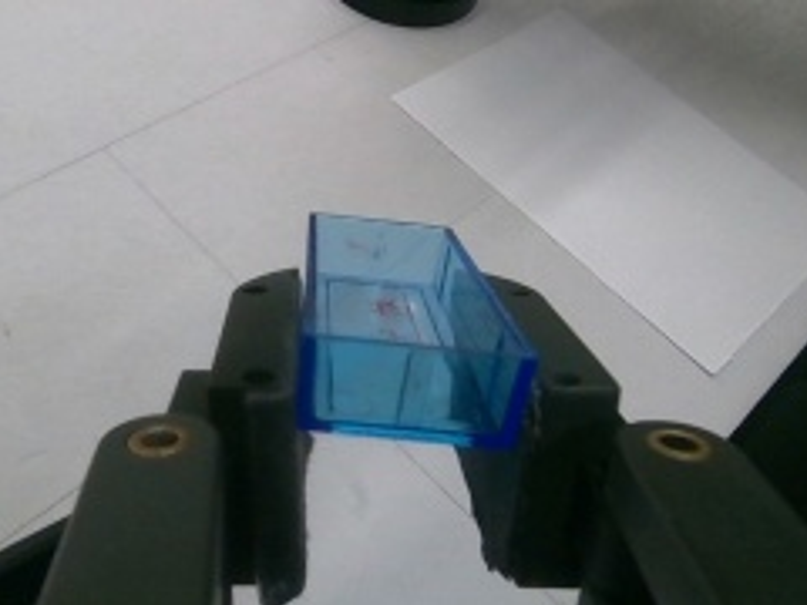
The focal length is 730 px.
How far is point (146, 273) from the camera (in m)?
0.21
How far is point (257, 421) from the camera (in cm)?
8.3
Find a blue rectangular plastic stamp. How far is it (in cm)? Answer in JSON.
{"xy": [415, 351], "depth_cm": 8.9}
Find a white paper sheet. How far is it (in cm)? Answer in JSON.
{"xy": [694, 226], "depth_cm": 25.9}
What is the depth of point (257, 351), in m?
0.09
